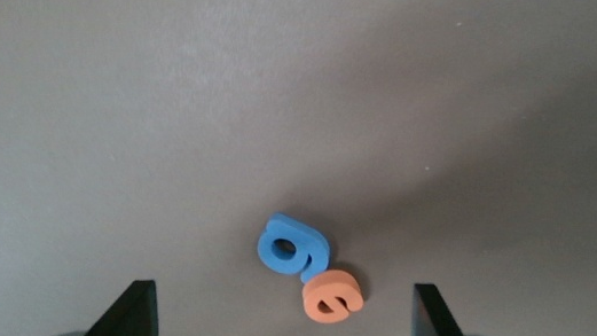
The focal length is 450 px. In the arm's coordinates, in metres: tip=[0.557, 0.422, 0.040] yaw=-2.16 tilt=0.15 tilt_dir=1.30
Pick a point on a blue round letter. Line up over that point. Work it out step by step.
Blue round letter: pixel (293, 247)
Spot straight below the gripper: (304, 253)
Error right in the picture ≈ -0.006 m
Error up in the picture ≈ 0.000 m
Picture right, in the arm's axes = (cos(yaw), sin(yaw)) = (cos(-2.16), sin(-2.16)) = (-0.556, -0.831)
Picture up, in the arm's axes = (-sin(yaw), cos(yaw)) = (0.831, -0.556)
Move = error right × picture right + error up × picture up = -0.006 × (-0.556, -0.831) + 0.000 × (0.831, -0.556) = (0.003, 0.005) m
Target = tip + move = (0.557, 0.422) + (0.003, 0.005) = (0.560, 0.427) m
Distance to move = √(0.003² + 0.005²) = 0.006 m
Lined up already (within 0.02 m)? 0.006 < 0.02, so yes
